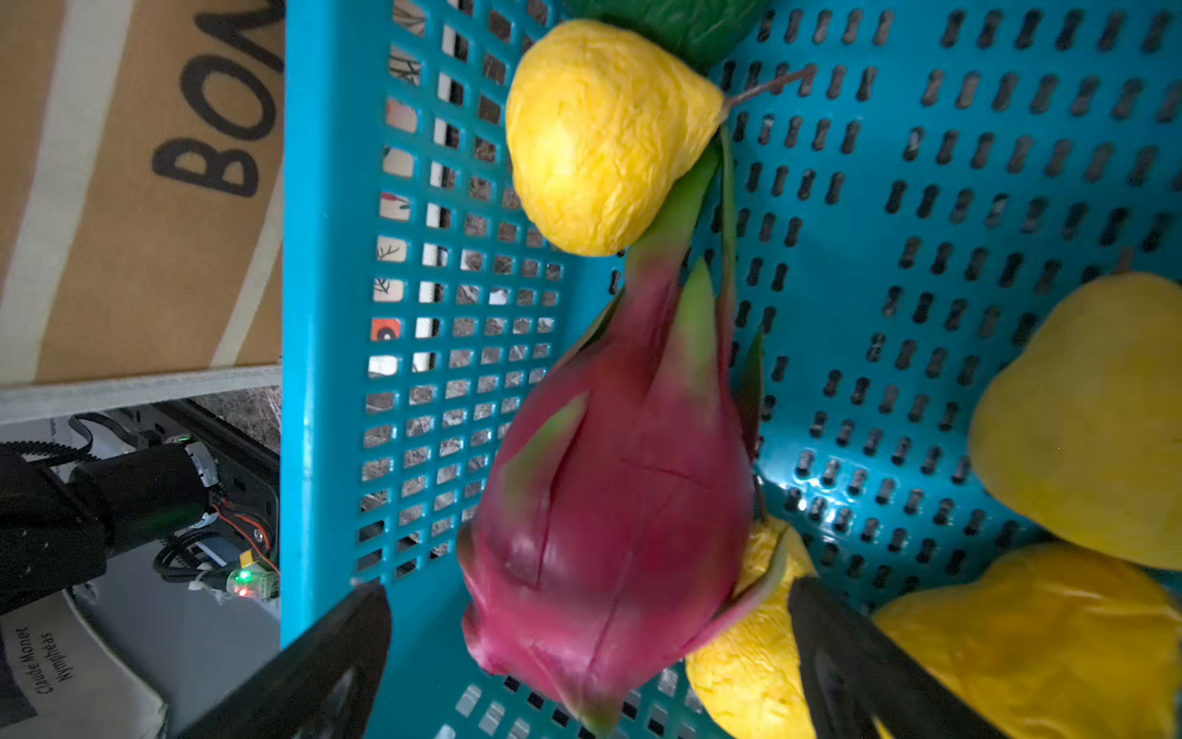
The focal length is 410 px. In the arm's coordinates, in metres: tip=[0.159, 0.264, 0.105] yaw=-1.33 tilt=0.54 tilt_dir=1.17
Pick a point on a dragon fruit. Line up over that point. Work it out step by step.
Dragon fruit: pixel (614, 498)
Going straight down, the gripper lands at: (586, 602)
Offset right in the picture ≈ 0.003 m
Offset up in the picture ≈ 0.019 m
Picture right, in the arm's axes = (cos(yaw), sin(yaw)) = (cos(-1.33), sin(-1.33)) = (0.238, -0.971)
Picture up, in the arm's axes = (-sin(yaw), cos(yaw)) = (0.971, 0.238)
Move = offset right · picture right + offset up · picture up = 0.003 · (0.238, -0.971) + 0.019 · (0.971, 0.238) = (0.019, 0.002) m
Target = tip + move = (0.159, 0.264) + (0.019, 0.002) = (0.178, 0.266) m
Distance to move = √(0.019² + 0.002²) = 0.019 m
Already lined up (within 0.02 m)? 0.019 < 0.02, so yes
